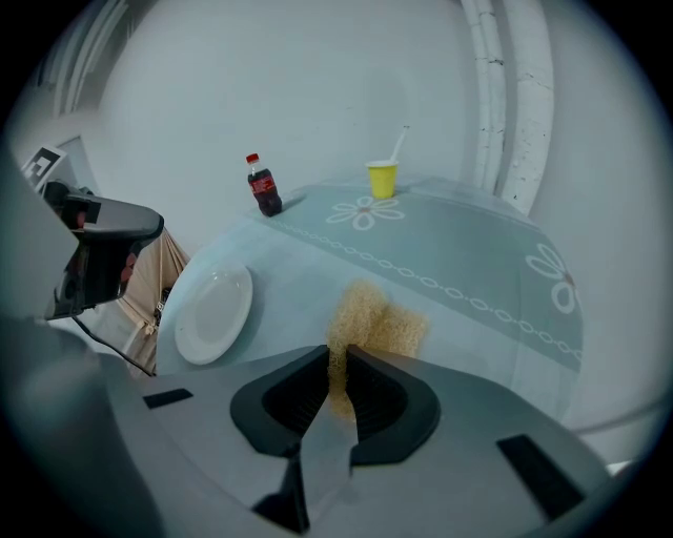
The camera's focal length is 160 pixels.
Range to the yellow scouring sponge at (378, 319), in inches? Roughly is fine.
5 inches
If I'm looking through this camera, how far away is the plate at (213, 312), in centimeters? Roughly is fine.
17 centimeters
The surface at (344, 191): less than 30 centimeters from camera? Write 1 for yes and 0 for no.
0
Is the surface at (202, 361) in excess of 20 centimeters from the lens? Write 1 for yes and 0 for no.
0
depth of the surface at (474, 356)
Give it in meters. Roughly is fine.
0.09 meters
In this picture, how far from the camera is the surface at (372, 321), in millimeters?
122 millimeters
